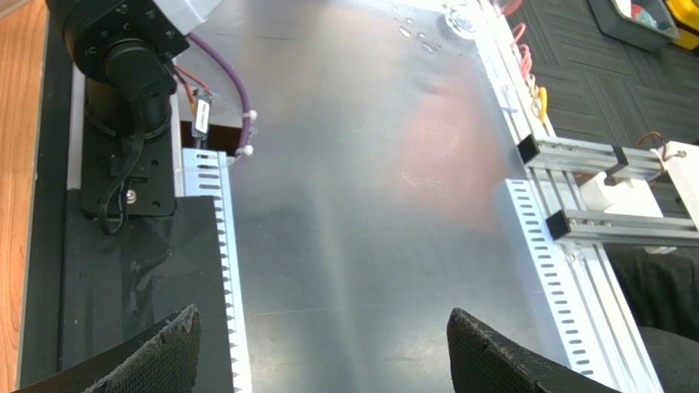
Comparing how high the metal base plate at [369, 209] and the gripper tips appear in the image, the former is higher.
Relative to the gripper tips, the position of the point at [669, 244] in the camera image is higher.
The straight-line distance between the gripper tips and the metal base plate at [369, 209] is 35 centimetres.
